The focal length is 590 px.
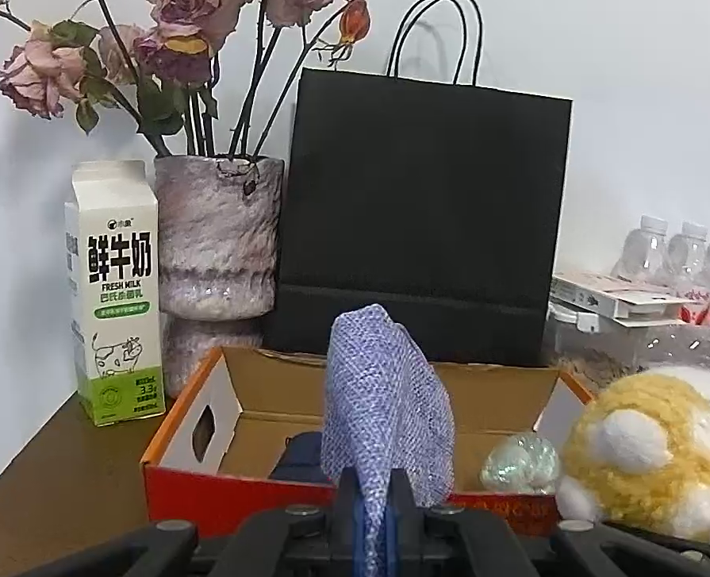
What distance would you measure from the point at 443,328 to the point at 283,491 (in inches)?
10.76

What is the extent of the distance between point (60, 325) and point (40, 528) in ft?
1.178

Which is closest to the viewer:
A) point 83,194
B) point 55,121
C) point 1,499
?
point 1,499

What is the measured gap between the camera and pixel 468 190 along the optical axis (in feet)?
1.704

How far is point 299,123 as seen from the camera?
512mm

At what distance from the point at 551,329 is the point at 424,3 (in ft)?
1.207

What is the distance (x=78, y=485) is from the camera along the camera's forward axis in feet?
1.303

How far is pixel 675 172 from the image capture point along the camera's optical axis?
2.066ft

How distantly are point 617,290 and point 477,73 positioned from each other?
0.273 m

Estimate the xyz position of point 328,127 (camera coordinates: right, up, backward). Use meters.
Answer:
(-0.024, 0.143, -0.513)

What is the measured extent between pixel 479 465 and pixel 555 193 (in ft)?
0.825

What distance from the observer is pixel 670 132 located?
0.619m

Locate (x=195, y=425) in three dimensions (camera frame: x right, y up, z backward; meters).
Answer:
(-0.115, -0.097, -0.405)

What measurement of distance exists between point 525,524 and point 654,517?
0.173 m

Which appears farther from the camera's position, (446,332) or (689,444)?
(446,332)

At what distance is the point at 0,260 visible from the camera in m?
0.627

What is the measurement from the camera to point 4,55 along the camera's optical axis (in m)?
0.575

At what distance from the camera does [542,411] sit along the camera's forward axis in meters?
0.538

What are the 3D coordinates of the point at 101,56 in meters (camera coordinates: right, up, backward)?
(-0.244, 0.226, -0.503)

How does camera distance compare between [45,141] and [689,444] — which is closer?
[689,444]

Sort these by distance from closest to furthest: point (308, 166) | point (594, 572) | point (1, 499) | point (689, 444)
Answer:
point (594, 572)
point (689, 444)
point (1, 499)
point (308, 166)

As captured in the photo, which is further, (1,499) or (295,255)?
(295,255)

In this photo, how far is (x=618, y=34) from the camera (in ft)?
1.946
